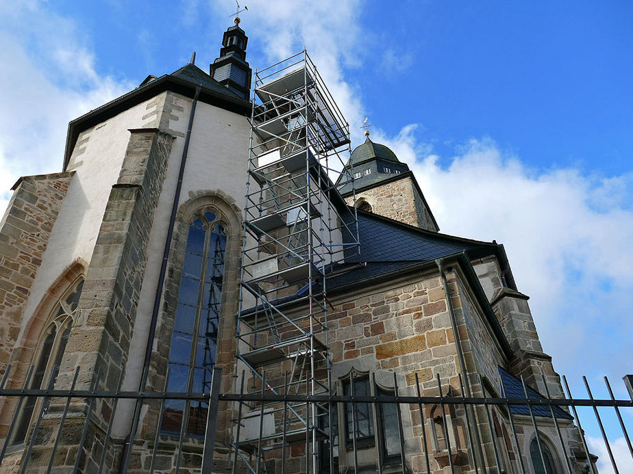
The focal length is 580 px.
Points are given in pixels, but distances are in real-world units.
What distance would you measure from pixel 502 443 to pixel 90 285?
573cm

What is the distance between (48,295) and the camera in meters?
8.79

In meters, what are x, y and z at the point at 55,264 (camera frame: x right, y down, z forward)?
(-4.10, 0.43, 9.11)

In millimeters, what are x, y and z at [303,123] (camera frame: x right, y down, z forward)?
(-265, -2382, 12133)

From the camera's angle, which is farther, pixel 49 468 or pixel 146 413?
pixel 146 413

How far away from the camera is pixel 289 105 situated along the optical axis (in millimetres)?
13227

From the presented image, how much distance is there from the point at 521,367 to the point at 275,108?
740 cm

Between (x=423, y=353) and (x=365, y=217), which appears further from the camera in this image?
(x=365, y=217)

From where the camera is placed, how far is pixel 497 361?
1048 cm

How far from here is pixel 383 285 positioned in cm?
869

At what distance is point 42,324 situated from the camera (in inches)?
339

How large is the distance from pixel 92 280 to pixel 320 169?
17.4 ft

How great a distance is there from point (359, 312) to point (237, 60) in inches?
516

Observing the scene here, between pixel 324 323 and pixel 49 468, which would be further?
pixel 324 323

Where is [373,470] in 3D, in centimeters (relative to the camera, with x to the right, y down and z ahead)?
(70, 292, 721)

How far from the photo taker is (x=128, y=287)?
7930 millimetres

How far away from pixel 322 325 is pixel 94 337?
326 cm

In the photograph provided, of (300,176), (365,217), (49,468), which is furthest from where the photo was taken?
(365,217)

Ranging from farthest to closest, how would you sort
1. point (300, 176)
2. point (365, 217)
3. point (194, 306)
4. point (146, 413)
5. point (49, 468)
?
1. point (365, 217)
2. point (300, 176)
3. point (194, 306)
4. point (146, 413)
5. point (49, 468)

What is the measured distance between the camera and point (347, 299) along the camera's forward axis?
29.3ft

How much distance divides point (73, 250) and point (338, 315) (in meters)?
4.28

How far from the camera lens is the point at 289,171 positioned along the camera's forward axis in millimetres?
11781

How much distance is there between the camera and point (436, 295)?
26.9ft
